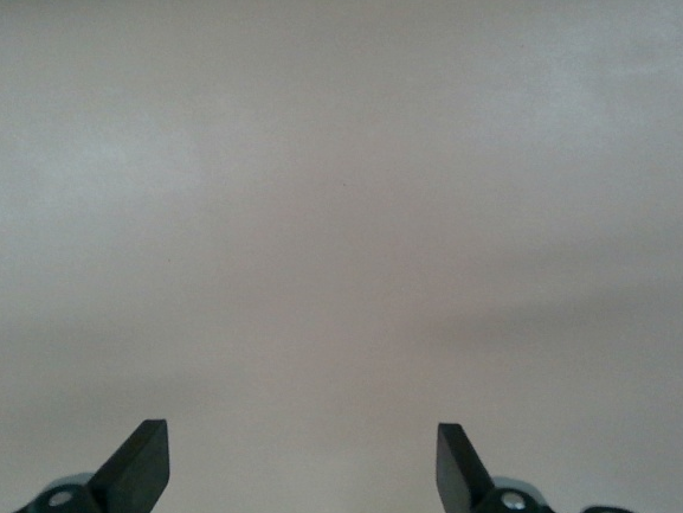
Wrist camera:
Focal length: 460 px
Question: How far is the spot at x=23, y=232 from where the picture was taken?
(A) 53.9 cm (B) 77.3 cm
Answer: A

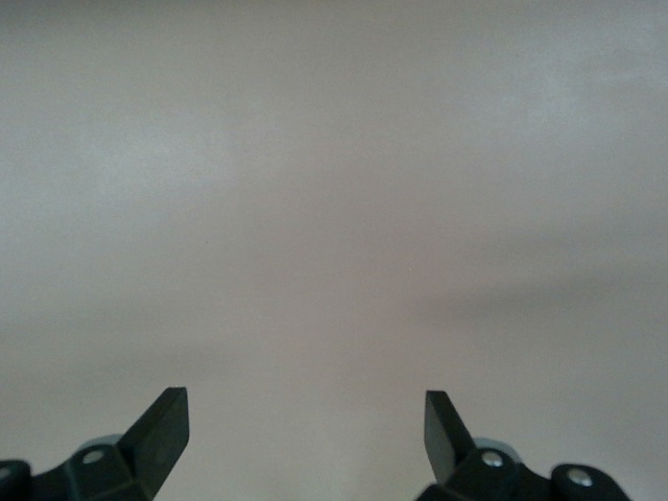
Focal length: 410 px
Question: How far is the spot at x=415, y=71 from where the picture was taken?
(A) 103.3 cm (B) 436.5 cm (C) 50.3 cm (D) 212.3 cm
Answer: C

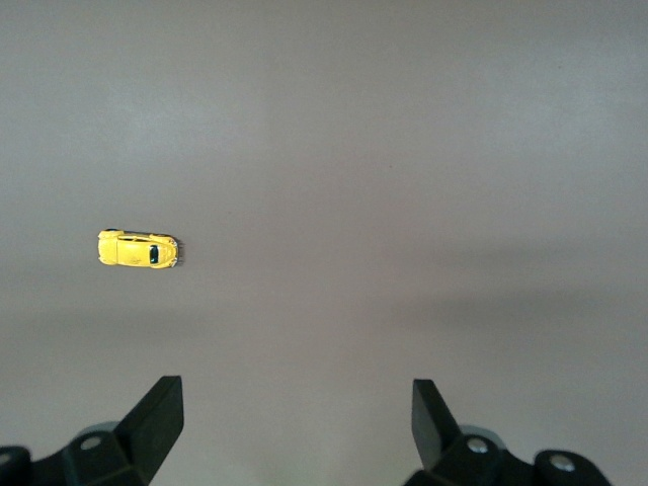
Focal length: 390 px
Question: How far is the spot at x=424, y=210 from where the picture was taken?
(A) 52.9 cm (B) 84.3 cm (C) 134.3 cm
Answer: A

